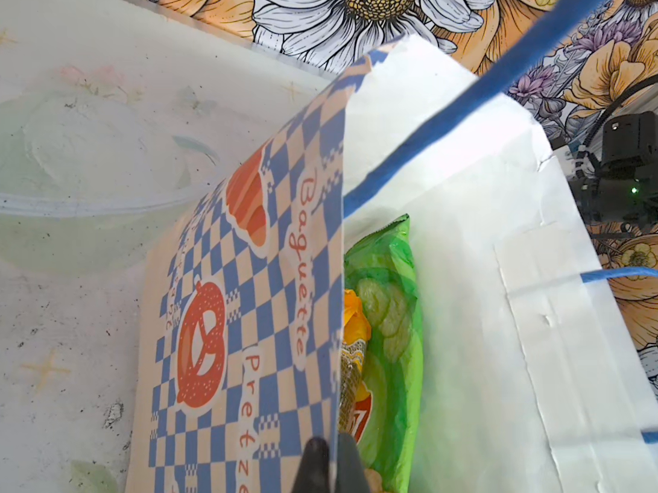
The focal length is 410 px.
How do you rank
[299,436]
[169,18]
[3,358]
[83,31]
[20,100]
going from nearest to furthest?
[299,436] → [3,358] → [20,100] → [83,31] → [169,18]

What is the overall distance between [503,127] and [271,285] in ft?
0.681

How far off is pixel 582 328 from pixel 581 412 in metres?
0.045

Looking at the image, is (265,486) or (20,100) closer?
(265,486)

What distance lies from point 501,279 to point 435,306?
0.049 meters

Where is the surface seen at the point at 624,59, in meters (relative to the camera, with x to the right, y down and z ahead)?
(0.507, -0.301, 0.680)

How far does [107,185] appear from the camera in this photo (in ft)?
1.294

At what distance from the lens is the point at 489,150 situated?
27.8 centimetres

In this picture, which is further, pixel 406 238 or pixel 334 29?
pixel 334 29

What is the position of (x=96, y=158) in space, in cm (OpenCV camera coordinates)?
(-23.1, -8.3, 40.1)

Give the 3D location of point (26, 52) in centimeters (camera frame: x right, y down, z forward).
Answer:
(-31.4, -18.8, 41.5)

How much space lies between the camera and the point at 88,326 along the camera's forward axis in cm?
33.7

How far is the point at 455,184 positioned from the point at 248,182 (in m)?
0.191

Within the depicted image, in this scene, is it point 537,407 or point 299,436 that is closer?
point 299,436

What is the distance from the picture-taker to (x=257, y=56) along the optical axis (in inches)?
22.64

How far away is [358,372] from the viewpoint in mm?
302

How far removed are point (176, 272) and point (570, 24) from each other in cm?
18.4

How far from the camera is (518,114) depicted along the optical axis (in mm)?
256

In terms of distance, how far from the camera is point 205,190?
0.443 m

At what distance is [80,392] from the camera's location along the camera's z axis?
316 millimetres

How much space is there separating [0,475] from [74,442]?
0.141 feet

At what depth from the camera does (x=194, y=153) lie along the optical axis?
455mm

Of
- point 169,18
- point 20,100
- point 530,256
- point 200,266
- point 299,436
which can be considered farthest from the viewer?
point 169,18
